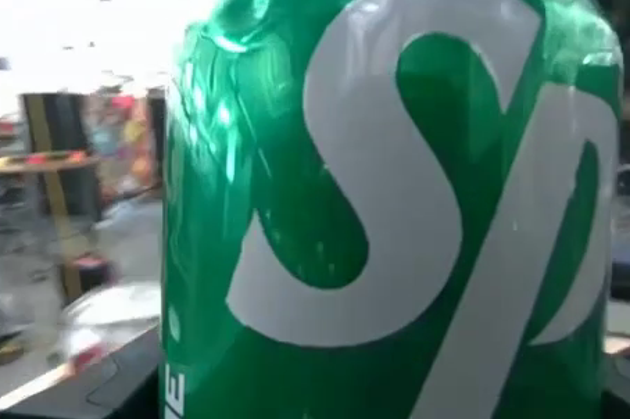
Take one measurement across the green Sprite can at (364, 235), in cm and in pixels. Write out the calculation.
True span ≈ 6.1 cm
Edges: (164, 235), (608, 235)
Span in the image = 608 - 164 = 444 px
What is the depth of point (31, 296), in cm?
350.2
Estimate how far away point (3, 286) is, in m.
3.606
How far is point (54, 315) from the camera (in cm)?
312.6
